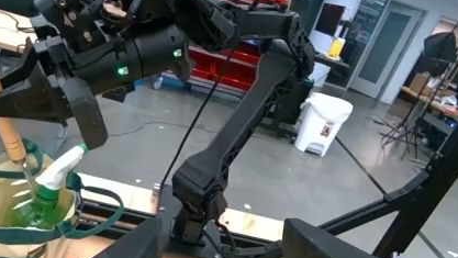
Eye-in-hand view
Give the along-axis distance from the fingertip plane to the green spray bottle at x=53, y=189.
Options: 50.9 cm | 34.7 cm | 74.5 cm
34.7 cm
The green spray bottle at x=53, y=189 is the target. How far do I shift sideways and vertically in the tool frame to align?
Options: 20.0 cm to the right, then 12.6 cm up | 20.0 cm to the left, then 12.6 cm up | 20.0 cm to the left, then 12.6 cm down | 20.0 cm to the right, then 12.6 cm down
20.0 cm to the left, then 12.6 cm down
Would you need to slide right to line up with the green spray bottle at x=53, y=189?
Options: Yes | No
No
